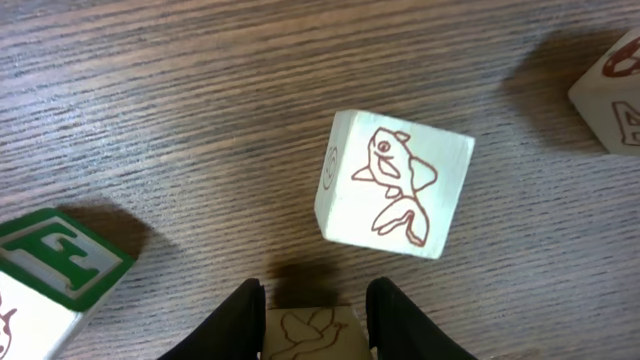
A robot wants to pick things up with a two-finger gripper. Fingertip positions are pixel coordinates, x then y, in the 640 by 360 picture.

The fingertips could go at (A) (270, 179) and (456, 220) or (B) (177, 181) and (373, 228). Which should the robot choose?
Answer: A

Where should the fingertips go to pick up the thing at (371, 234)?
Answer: [[318, 65], [411, 272]]

